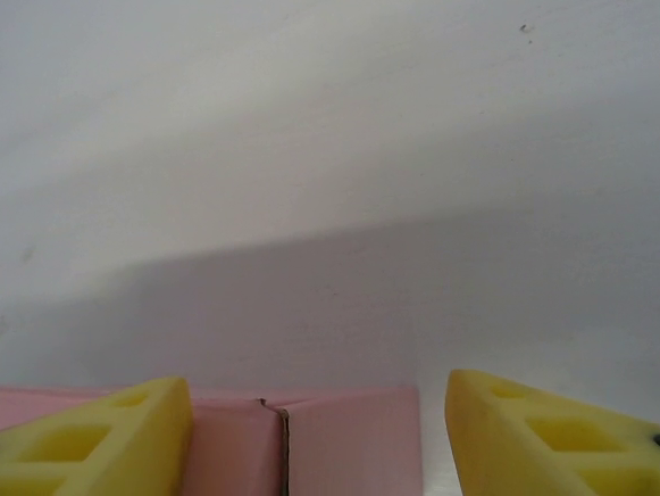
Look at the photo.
**Question:** to point at the pink box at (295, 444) how must the gripper move in left right and up down
**Answer:** Left: 0.4 cm / down: 0.7 cm.

